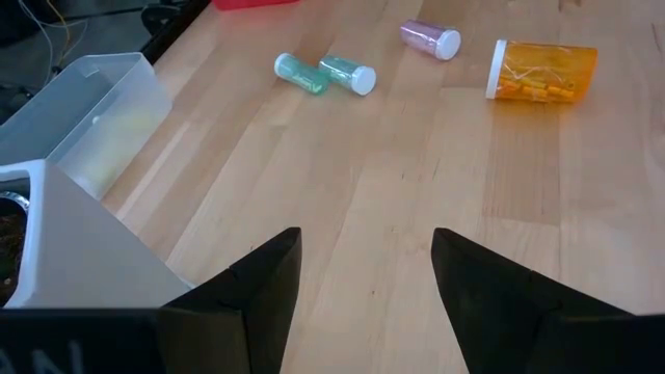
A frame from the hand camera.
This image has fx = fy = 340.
Which direction, left or right, would you tug the small orange bottle @ (x=538, y=72) to get it nearer the middle of the image? left
A person facing the same way as the camera: which side of the small orange bottle @ (x=538, y=72) is the pink bottle @ (x=432, y=39) on for them, left or right? left
